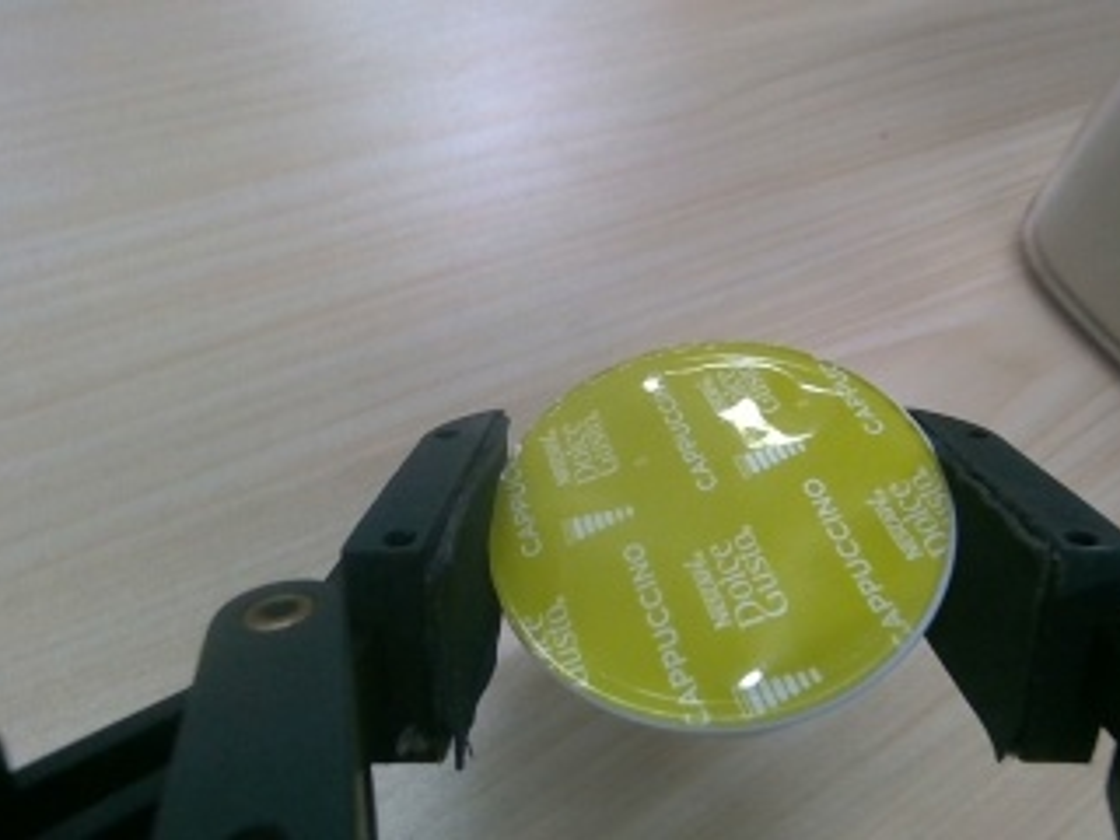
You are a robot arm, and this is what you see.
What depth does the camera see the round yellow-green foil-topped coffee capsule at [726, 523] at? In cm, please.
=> Its depth is about 7.6 centimeters.
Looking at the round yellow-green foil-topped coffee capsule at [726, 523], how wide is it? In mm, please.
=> Around 48 millimeters, I'd say.
